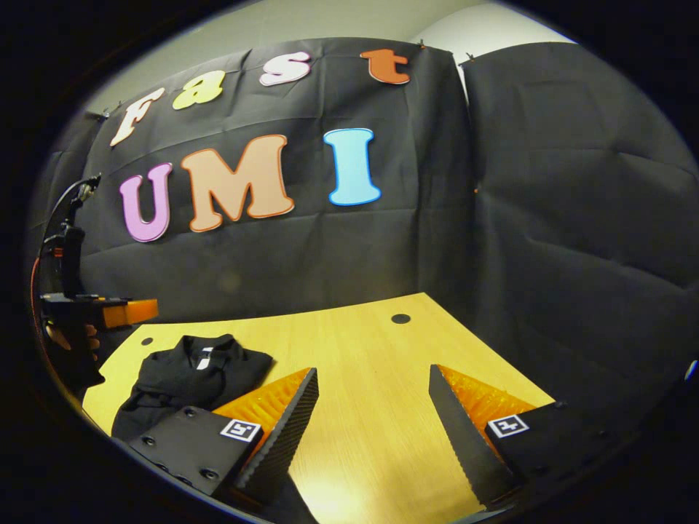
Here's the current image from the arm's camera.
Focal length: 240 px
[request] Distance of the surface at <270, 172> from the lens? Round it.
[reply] 70 centimeters
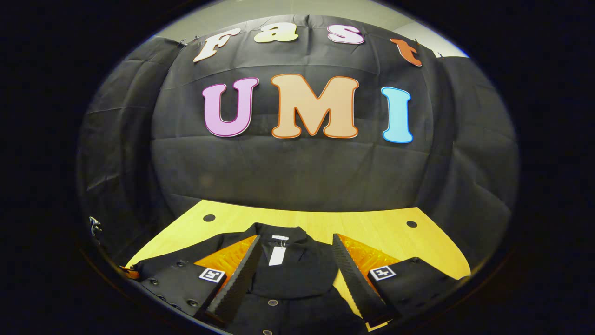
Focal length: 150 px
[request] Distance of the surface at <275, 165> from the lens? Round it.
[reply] 67 centimeters
